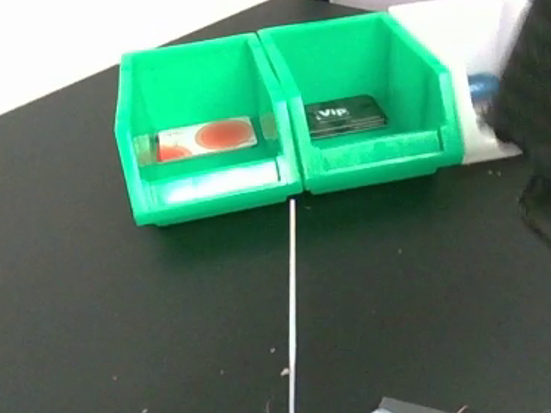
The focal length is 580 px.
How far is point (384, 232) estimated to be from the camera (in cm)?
40.6

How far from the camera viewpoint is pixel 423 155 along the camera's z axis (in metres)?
0.418

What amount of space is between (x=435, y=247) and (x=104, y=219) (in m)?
0.251

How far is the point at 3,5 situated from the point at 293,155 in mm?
387

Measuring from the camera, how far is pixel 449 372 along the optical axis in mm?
304

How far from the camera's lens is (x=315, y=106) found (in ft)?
1.832

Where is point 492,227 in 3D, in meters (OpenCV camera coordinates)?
(0.150, 0.015, 0.398)

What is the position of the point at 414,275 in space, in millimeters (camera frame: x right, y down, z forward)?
(89, 44, 369)

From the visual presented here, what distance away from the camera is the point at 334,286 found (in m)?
0.368

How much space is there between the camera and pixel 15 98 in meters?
0.648

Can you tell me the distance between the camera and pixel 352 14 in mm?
789

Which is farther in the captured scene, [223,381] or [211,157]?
[211,157]

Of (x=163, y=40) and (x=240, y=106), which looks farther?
(x=163, y=40)

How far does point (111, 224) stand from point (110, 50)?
0.338 m

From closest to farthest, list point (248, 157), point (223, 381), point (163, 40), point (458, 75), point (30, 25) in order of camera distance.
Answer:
point (223, 381)
point (458, 75)
point (248, 157)
point (30, 25)
point (163, 40)

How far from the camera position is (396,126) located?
518 mm

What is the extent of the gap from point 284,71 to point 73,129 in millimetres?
249
